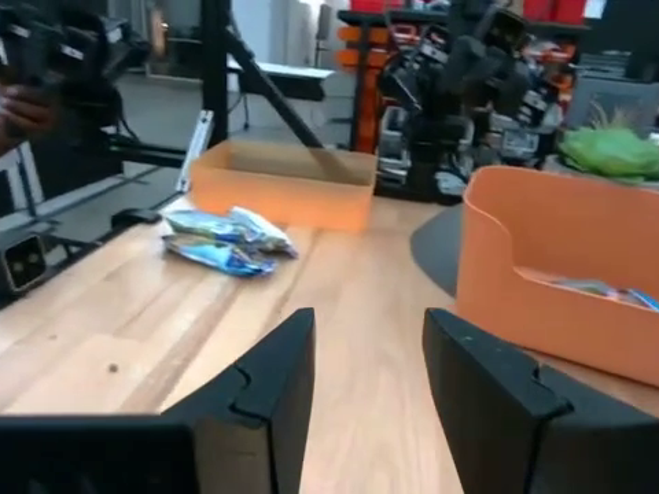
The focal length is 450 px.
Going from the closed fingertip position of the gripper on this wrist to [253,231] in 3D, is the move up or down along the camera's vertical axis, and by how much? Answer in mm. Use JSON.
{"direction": "up", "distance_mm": 38}

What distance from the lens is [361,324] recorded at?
1.327 ft

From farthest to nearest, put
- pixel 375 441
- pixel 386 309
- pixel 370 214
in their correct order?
pixel 370 214 → pixel 386 309 → pixel 375 441

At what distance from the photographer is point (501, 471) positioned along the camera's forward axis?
6.9 cm

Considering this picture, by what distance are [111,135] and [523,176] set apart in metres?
0.736

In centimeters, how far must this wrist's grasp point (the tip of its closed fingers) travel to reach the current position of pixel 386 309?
32.8

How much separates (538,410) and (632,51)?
13.976ft

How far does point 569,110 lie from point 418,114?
169.9 centimetres

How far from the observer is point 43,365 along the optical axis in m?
0.321

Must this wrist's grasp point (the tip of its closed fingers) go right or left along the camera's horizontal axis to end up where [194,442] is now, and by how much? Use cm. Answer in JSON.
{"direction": "left", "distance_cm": 2.1}

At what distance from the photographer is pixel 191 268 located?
1.540ft

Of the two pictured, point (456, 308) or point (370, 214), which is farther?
point (370, 214)

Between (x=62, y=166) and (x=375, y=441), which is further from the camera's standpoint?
(x=62, y=166)

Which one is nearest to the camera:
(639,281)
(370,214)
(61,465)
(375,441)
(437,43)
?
(61,465)

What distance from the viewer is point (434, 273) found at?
1.641ft

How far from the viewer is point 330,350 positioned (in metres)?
0.366

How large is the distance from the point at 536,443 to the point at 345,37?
2845mm

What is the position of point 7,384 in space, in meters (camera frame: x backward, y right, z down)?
(-0.302, -0.223, 0.095)

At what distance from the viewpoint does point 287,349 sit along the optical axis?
0.080 metres

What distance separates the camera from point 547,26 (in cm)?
197.7

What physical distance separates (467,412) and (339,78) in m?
2.916

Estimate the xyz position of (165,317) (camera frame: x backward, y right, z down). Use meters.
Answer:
(-0.387, -0.144, 0.062)

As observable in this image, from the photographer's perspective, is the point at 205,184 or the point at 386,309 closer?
the point at 386,309

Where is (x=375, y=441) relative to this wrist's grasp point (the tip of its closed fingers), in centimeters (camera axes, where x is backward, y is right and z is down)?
(-17.8, 2.0, 10.7)

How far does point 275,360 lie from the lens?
75 millimetres

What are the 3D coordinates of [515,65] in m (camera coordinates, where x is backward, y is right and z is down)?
(-0.501, 0.210, -0.206)

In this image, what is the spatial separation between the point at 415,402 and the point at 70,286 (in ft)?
1.086
